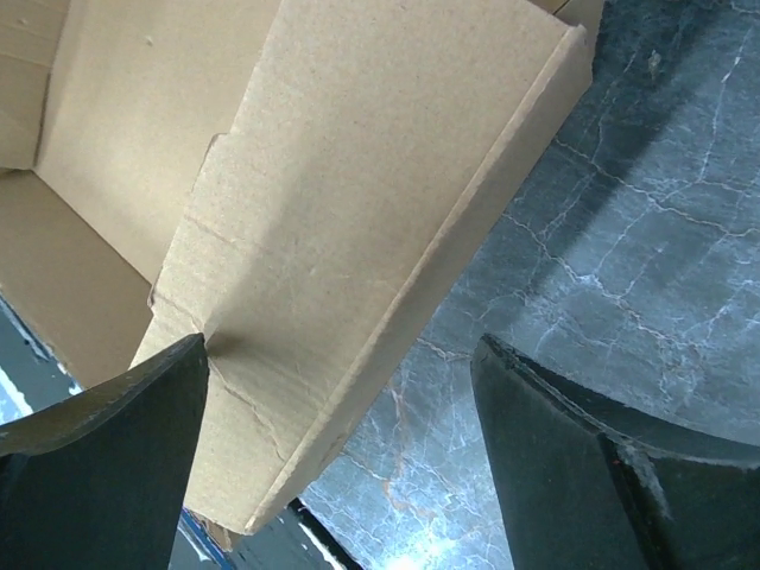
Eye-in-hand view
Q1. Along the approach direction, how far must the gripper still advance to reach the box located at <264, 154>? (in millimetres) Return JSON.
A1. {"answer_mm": 26}

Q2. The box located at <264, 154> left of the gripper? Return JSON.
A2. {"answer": true}

